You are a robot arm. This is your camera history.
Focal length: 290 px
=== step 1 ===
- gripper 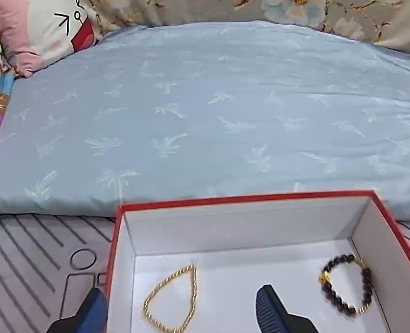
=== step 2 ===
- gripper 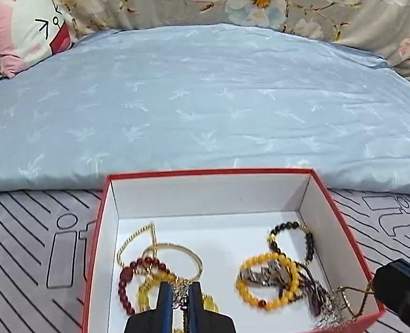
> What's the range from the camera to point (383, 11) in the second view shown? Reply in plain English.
About 85.9 centimeters from the camera.
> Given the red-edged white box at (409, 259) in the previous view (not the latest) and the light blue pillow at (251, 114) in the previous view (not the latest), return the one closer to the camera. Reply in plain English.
It's the red-edged white box.
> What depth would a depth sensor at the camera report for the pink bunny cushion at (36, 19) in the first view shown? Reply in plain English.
60.5 centimeters.
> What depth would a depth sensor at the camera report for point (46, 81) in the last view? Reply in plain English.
It's about 60.5 centimeters away.
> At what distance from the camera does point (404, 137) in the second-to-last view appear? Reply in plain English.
Close to 40.7 centimeters.
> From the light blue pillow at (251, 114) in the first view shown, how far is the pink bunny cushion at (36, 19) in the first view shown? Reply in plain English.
Roughly 61.6 centimeters.
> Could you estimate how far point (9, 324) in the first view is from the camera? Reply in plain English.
Point (9, 324) in the first view sits about 18.5 centimeters away.
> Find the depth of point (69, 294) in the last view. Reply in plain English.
Maybe 24.1 centimeters.
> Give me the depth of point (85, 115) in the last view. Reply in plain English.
Somewhere near 45.5 centimeters.
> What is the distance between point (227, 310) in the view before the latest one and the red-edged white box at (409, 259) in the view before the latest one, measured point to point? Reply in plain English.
Best guess: 15.7 centimeters.
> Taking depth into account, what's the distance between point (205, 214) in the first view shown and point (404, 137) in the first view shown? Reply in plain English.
Around 39.0 centimeters, point to point.
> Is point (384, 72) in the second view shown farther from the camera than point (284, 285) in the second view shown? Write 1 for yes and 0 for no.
1
